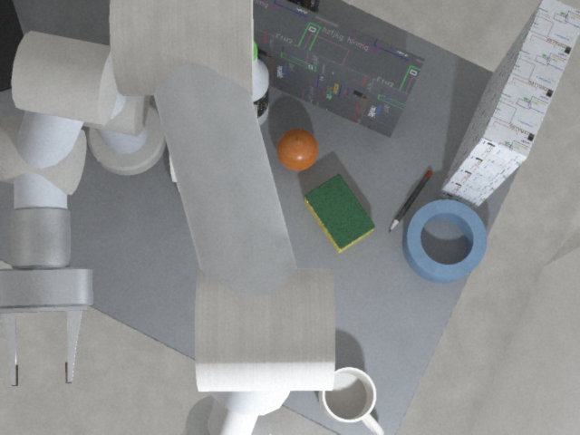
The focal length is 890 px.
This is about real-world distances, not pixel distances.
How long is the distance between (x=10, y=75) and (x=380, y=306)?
25.75 inches

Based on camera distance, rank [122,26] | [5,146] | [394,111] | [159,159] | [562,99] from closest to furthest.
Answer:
[122,26] → [5,146] → [394,111] → [159,159] → [562,99]

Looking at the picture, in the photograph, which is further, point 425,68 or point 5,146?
point 425,68

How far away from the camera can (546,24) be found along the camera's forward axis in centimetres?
109.3

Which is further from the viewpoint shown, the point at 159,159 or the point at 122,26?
the point at 159,159

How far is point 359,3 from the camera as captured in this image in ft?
7.659

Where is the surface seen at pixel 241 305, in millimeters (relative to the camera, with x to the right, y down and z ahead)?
(-38, 70, 701)

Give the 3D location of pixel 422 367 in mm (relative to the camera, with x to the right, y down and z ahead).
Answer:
(190, 215, 1272)

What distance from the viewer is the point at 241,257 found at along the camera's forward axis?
0.707 m

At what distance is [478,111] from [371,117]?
0.514 ft

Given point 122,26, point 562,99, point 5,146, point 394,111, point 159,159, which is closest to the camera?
point 122,26

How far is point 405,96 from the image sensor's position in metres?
1.179

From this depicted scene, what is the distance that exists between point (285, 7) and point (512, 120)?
34.4 cm

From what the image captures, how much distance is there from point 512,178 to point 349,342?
1.148ft

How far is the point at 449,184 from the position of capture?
4.143ft

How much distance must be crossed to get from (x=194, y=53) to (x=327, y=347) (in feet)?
0.832

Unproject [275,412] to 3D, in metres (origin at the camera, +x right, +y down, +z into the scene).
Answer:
(-0.033, 0.461, 2.096)

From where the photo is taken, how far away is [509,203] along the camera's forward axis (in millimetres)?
2224

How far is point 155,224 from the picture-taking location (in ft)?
4.293

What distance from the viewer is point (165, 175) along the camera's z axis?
1.325 meters

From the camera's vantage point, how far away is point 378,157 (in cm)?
134.0

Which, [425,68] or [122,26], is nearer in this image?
[122,26]

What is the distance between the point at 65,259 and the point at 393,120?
1.637 ft
